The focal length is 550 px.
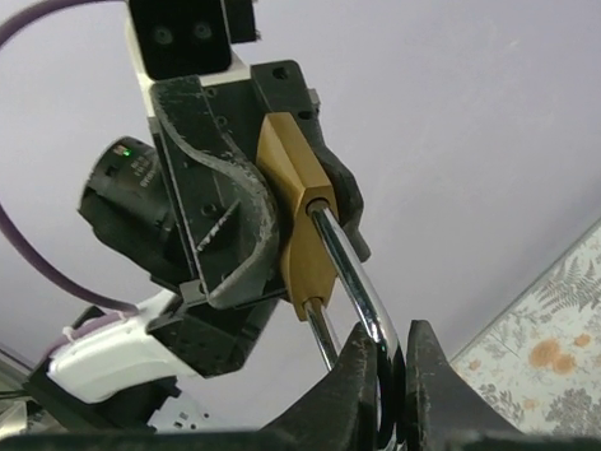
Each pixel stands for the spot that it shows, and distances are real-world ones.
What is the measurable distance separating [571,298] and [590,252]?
8.6 centimetres

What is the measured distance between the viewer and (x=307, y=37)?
758 millimetres

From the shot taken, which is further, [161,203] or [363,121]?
[363,121]

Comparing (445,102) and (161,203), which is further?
(445,102)

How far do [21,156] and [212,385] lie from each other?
0.412 m

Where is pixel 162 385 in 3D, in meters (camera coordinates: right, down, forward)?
(-0.135, 0.160, 0.568)

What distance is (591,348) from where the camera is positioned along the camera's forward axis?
2.024ft

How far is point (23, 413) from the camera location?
80.3 cm

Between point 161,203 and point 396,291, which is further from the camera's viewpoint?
point 396,291

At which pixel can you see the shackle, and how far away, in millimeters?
(354, 280), 148 millimeters

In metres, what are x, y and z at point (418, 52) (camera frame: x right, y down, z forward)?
(0.166, -0.242, 0.772)

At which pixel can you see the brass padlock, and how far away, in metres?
(289, 207), 0.173 metres

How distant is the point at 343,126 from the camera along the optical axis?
0.792 meters

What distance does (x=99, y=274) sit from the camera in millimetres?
808

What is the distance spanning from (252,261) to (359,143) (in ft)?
2.067

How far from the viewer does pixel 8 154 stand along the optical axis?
29.95 inches

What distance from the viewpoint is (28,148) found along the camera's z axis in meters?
0.760

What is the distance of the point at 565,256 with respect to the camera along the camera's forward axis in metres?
0.778

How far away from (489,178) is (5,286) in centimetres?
69.9
